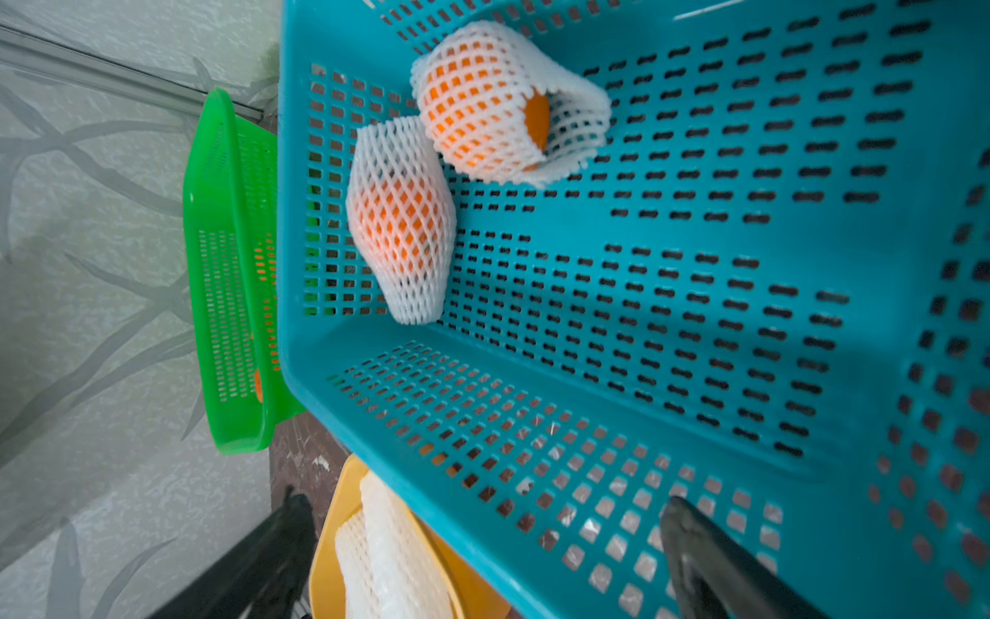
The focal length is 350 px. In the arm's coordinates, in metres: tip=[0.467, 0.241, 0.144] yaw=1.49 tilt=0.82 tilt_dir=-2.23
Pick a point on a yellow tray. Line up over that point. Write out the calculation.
Yellow tray: at (328, 594)
Spot straight below the gripper: (642, 403)
Gap right in the picture ≈ -0.279 m
Gap up in the picture ≈ -0.228 m
Picture right, in the arm's axes = (cos(yaw), sin(yaw)) = (cos(1.49), sin(1.49)) = (0.081, 0.997)
Picture up, in the arm's axes = (-sin(yaw), cos(yaw)) = (-0.997, 0.081)
Move = gap right × picture right + gap up × picture up = -0.279 × (0.081, 0.997) + (-0.228) × (-0.997, 0.081) = (0.205, -0.297) m
Target = tip + move = (0.467, 0.241) + (0.205, -0.297) = (0.672, -0.056) m
Distance to move = √(0.205² + (-0.297)²) = 0.361 m
Already lined up (within 0.02 m)? 0.361 ≥ 0.02, so no
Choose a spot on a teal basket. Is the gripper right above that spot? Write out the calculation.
Teal basket: at (713, 329)
Spot straight below the gripper: (642, 403)
Gap right in the picture ≈ 0.032 m
Gap up in the picture ≈ 0.040 m
Picture right, in the arm's axes = (cos(yaw), sin(yaw)) = (cos(1.49), sin(1.49)) = (0.081, 0.997)
Picture up, in the arm's axes = (-sin(yaw), cos(yaw)) = (-0.997, 0.081)
Move = gap right × picture right + gap up × picture up = 0.032 × (0.081, 0.997) + 0.040 × (-0.997, 0.081) = (-0.037, 0.035) m
Target = tip + move = (0.467, 0.241) + (-0.037, 0.035) = (0.430, 0.276) m
Distance to move = √((-0.037)² + 0.035²) = 0.051 m
Lined up (within 0.02 m)? 0.051 ≥ 0.02, so no
